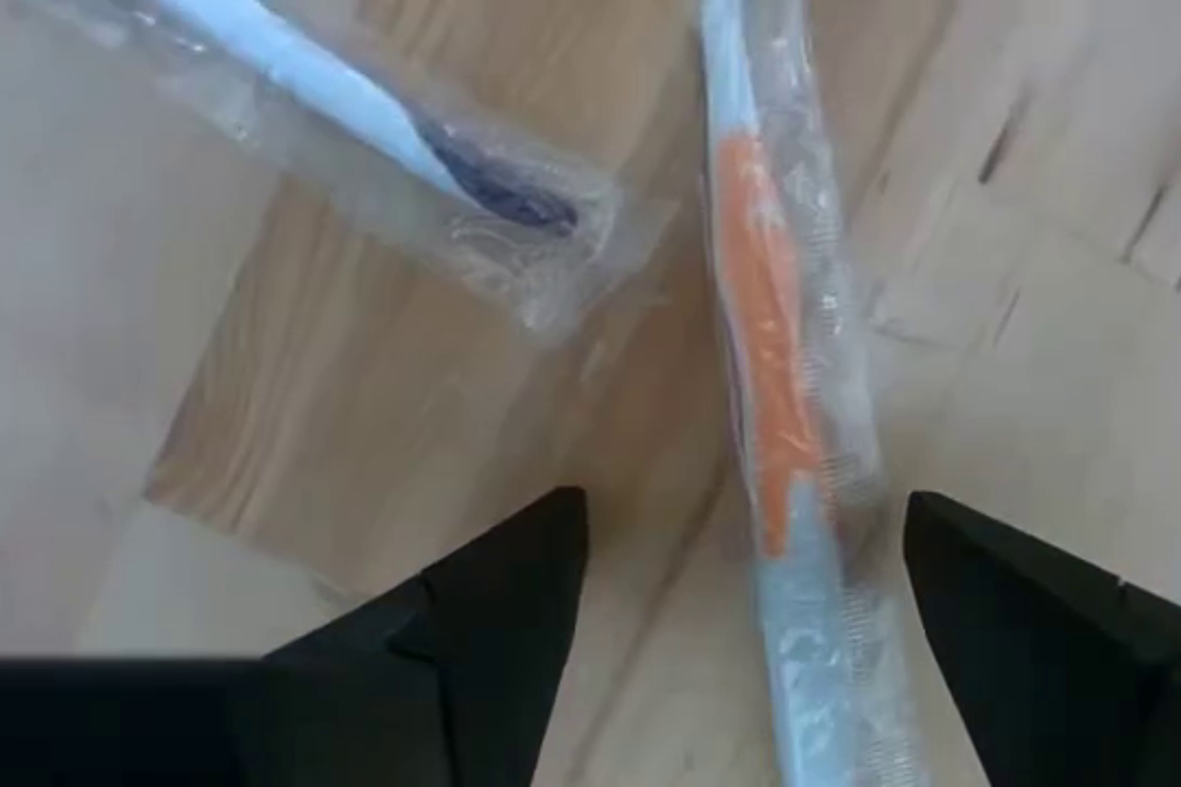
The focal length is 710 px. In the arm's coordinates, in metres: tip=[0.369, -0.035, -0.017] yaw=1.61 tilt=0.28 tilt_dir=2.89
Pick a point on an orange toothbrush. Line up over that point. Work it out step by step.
Orange toothbrush: pixel (773, 374)
Spot straight below the gripper: (748, 516)
Offset right in the picture ≈ 0.002 m
Offset up in the picture ≈ 0.023 m
Picture right, in the arm's axes = (cos(yaw), sin(yaw)) = (cos(1.61), sin(1.61)) = (-0.039, 0.999)
Picture up, in the arm's axes = (-sin(yaw), cos(yaw)) = (-0.999, -0.039)
Move = offset right × picture right + offset up × picture up = 0.002 × (-0.039, 0.999) + 0.023 × (-0.999, -0.039) = (-0.023, 0.001) m
Goal = tip + move = (0.369, -0.035) + (-0.023, 0.001) = (0.346, -0.034) m
Distance to move = √((-0.023)² + 0.001²) = 0.023 m
Lined up before the move (within 0.02 m)? 0.023 ≥ 0.02, so no
